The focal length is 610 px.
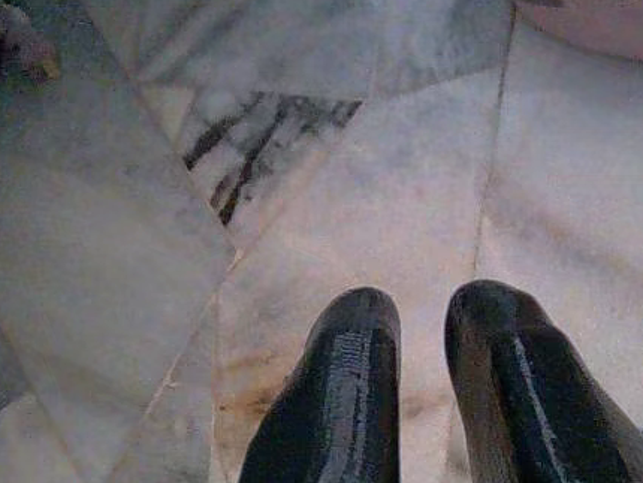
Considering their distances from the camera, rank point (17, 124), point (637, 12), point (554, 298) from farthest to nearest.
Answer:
1. point (17, 124)
2. point (554, 298)
3. point (637, 12)

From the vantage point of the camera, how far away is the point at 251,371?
2.251 ft

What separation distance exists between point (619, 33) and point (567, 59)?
8.5cm

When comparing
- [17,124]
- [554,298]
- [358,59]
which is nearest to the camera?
[554,298]

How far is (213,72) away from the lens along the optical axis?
0.761m

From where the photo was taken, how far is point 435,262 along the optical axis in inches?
25.73

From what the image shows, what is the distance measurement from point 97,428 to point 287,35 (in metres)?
0.514

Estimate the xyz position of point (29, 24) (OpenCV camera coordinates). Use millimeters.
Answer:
(-381, -284, 850)

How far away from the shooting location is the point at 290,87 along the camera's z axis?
73.0 centimetres

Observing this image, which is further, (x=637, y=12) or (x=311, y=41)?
(x=311, y=41)

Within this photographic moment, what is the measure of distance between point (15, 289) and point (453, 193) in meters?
0.573

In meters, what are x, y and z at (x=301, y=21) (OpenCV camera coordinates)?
(-0.022, -0.261, 0.740)

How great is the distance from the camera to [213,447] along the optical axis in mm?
683

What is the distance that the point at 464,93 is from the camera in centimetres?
67.7

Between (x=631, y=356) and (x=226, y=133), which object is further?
(x=226, y=133)

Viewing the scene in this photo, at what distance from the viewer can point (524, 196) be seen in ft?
2.102

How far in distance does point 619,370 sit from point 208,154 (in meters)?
0.520

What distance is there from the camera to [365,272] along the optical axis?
0.671 metres

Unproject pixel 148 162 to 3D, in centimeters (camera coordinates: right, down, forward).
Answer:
(-20.8, -9.6, 77.2)

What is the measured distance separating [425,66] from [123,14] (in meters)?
0.405

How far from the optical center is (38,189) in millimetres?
843

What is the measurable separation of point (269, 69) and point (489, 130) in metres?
0.270

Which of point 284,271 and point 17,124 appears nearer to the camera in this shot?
point 284,271
